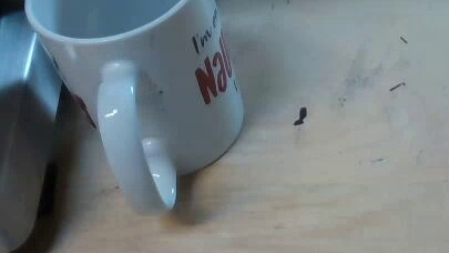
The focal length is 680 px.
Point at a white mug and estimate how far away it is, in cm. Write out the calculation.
Location: (139, 56)
Opposite edges: (79, 99), (219, 21)
Span in pixels = sqrt((219 - 79)^2 + (99 - 21)^2) = 160 px
Physical span: about 7.4 cm
Distance = focal length * physical span / span in pixels = 680 * 7.4 / 160 = 31.4 cm
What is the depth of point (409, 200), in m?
0.331
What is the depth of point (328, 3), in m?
0.420
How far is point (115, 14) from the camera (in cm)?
34.4
